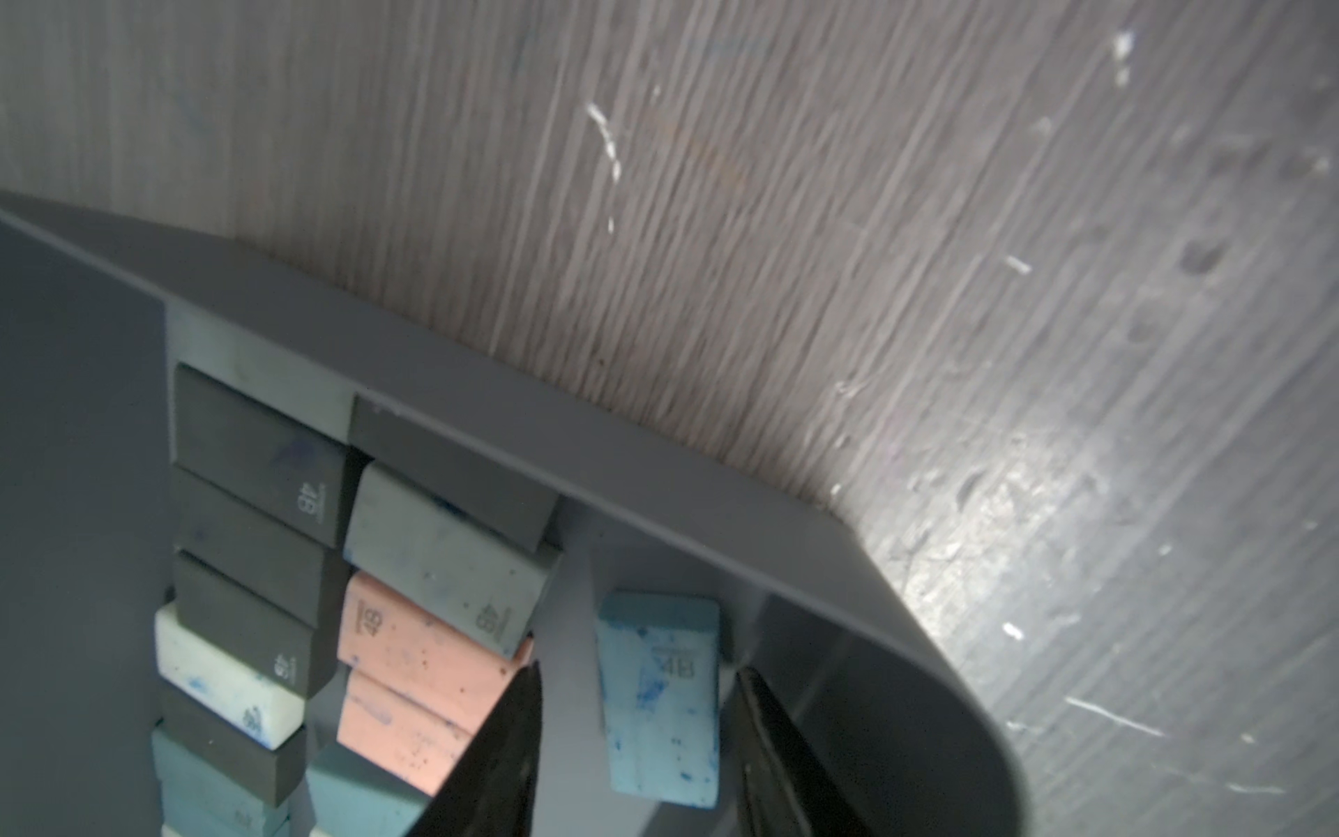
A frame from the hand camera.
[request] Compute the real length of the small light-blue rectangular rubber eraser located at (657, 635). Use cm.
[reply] It comes to about 4.4 centimeters.
